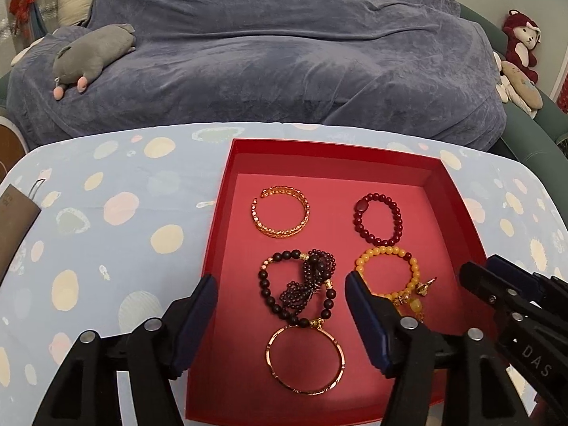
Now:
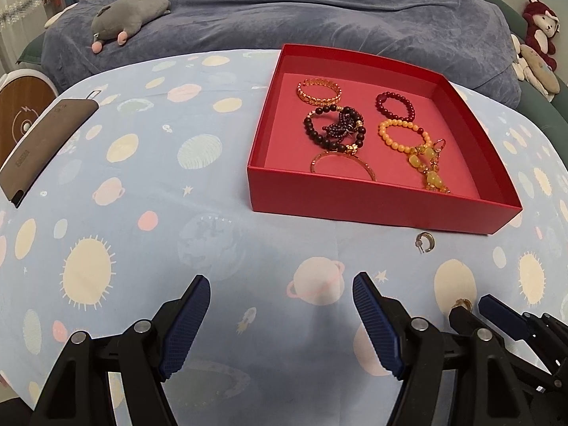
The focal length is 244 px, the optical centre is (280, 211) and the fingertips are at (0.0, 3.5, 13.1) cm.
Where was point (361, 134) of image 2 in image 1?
[330, 300]
